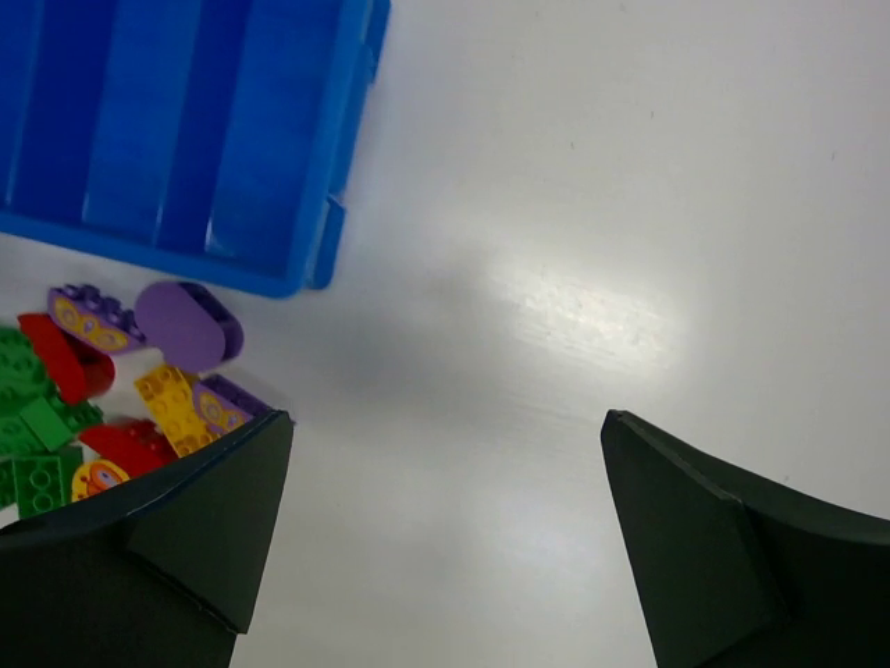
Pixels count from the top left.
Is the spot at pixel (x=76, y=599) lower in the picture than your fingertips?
Yes
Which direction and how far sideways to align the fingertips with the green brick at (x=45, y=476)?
26.7 cm left
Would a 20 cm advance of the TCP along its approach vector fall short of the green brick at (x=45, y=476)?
No
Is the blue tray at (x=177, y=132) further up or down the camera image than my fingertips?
Up
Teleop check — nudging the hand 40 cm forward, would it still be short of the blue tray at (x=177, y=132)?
No
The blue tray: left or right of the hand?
Left
